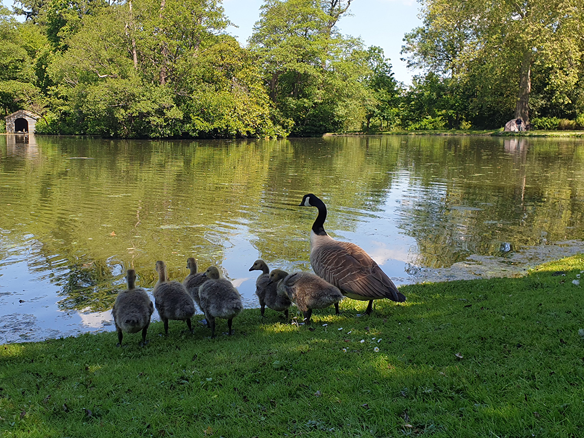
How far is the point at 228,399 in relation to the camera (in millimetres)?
5825

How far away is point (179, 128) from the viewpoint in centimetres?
6547

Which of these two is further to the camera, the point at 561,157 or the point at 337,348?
the point at 561,157

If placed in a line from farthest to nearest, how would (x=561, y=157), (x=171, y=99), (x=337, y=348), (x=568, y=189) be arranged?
(x=171, y=99) > (x=561, y=157) > (x=568, y=189) > (x=337, y=348)

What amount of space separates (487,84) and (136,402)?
78580 mm

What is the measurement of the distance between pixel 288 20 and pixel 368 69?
14.7 meters

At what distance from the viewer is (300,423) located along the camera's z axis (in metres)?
5.31

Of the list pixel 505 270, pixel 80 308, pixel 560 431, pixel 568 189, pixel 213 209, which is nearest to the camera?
pixel 560 431

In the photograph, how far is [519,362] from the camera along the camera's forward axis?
634 centimetres

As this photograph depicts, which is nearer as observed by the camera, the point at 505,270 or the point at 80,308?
the point at 80,308

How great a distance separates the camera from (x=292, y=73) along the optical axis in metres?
76.1

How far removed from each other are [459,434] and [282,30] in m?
72.3

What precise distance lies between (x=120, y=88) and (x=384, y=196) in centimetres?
4304

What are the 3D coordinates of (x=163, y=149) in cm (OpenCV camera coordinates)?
(-1146, -615, 4874)

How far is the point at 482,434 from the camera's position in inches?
194

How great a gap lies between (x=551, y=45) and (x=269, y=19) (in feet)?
107

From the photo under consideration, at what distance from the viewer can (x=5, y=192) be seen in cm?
2211

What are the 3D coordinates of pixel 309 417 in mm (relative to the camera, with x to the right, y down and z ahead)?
(161, 1898, 5416)

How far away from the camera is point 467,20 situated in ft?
260

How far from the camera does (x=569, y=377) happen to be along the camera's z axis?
232 inches

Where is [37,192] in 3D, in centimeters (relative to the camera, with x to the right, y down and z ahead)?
(-1067, -111, 2242)

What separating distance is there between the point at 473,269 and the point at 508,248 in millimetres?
2467

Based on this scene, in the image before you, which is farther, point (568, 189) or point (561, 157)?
point (561, 157)
